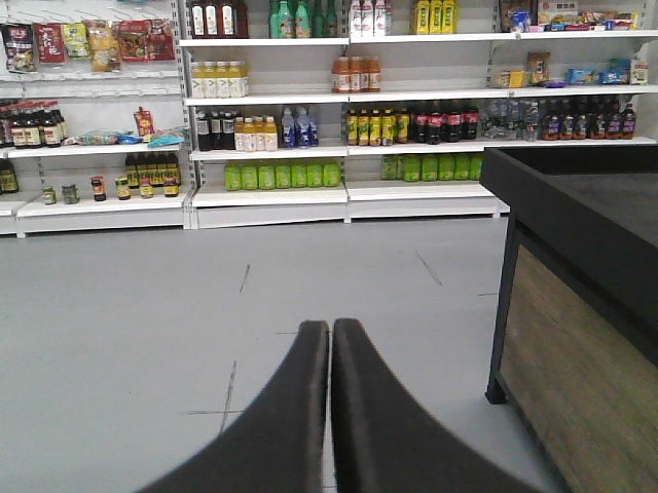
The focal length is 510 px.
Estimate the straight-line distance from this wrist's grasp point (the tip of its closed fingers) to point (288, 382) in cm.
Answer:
3.4

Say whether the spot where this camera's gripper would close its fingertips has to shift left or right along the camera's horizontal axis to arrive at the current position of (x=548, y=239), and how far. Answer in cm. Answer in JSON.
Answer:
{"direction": "right", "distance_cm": 43.4}

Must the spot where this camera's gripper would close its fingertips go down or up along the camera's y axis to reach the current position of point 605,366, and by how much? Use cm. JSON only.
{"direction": "down", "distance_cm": 21.7}

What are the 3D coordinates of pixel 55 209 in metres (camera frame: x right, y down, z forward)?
(-1.490, -0.126, 2.803)

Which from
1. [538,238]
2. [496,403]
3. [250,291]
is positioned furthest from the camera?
[250,291]

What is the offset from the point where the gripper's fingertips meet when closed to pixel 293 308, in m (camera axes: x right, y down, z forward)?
(-0.134, 0.276, 1.894)

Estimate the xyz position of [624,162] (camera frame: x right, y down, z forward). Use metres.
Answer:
(0.769, -0.179, 1.323)

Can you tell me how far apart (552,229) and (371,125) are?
2.00 metres

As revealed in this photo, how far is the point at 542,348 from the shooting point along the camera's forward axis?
1174 millimetres

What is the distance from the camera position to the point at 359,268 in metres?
2.36

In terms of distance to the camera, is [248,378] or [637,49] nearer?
[248,378]

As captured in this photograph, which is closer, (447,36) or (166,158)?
(447,36)

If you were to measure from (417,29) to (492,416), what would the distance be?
2.06 metres

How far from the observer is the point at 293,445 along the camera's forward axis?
69 mm

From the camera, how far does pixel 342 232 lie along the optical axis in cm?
279.3

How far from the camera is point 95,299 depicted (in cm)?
212.7

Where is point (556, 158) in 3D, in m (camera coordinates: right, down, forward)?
(0.589, -0.188, 1.311)

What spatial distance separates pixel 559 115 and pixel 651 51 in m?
0.76

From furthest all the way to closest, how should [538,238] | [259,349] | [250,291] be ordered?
[250,291] > [259,349] > [538,238]

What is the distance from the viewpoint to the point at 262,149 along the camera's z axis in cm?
283.7

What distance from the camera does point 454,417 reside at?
1.42 metres

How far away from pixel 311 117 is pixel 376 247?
2.919 feet

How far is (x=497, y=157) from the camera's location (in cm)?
122.1

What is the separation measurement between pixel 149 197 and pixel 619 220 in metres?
2.60

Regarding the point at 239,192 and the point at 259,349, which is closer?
the point at 259,349

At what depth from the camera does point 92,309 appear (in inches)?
80.48

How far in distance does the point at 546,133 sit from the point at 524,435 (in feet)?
6.77
